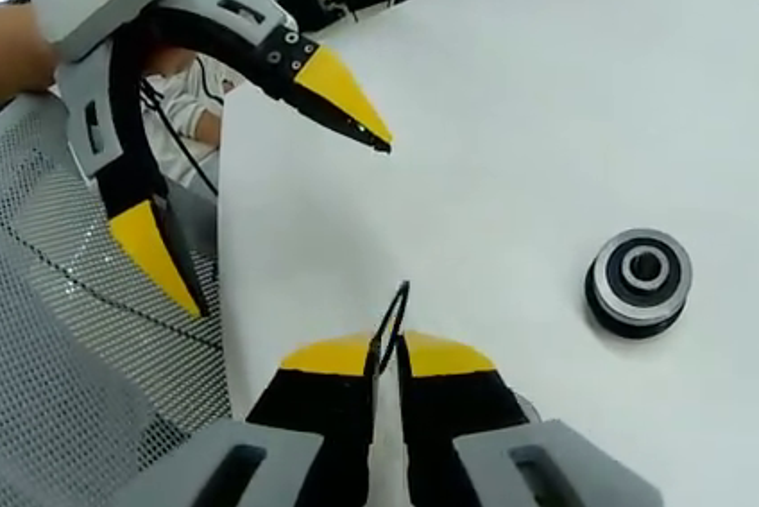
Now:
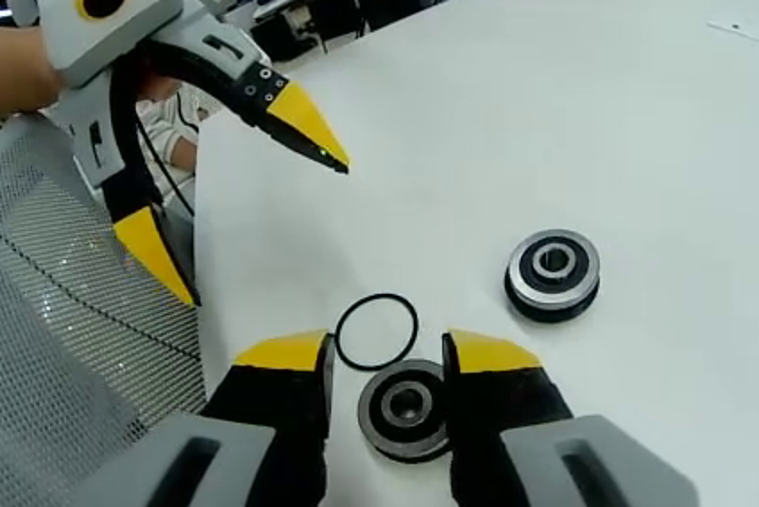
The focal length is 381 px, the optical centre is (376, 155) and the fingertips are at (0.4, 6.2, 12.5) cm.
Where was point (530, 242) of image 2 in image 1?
[617, 243]
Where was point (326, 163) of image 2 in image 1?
[364, 141]
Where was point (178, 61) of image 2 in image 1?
[192, 29]
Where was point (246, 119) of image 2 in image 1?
[269, 91]
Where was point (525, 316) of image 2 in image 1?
[608, 330]
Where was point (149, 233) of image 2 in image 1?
[149, 231]
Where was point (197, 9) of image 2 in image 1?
out of view
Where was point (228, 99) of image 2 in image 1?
[248, 69]
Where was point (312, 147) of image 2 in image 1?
[348, 122]
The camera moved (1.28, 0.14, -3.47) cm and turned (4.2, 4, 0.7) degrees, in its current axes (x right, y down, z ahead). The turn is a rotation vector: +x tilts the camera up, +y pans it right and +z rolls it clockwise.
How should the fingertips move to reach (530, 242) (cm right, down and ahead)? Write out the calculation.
In image 1: (617, 243)
Lens distortion: too large to triangulate
Depth by eye ≈ 16.0 cm
Right of the camera ≈ 7.0 cm
Down from the camera ≈ 4.0 cm
From the fingertips = (right, down, depth) - fingertips = (7.0, 4.0, 16.0) - (0.4, 6.2, 12.5) = (6.6, -2.2, 3.5) cm
Between the fingers? no
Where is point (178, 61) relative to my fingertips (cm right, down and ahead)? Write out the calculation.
In image 1: (192, 29)
Lens distortion: too large to triangulate
Depth by eye ≈ 17.9 cm
Right of the camera ≈ -10.6 cm
Down from the camera ≈ -5.0 cm
From the fingertips = (right, down, depth) - fingertips = (-10.6, -5.0, 17.9) - (0.4, 6.2, 12.5) = (-11.0, -11.2, 5.4) cm
Between the fingers? no
